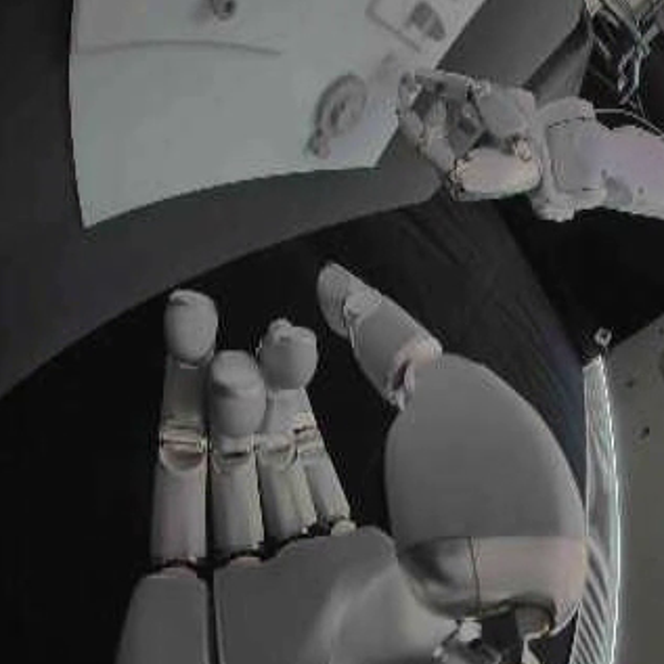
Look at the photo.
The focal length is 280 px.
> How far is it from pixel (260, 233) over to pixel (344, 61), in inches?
About 7.5in.
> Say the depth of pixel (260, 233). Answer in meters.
About 0.351m.
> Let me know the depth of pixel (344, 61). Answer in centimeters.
About 21.8cm.
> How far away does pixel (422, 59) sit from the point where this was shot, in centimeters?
About 27.3cm.
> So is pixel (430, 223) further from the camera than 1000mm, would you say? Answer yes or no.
Yes.
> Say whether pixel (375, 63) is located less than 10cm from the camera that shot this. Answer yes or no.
No.
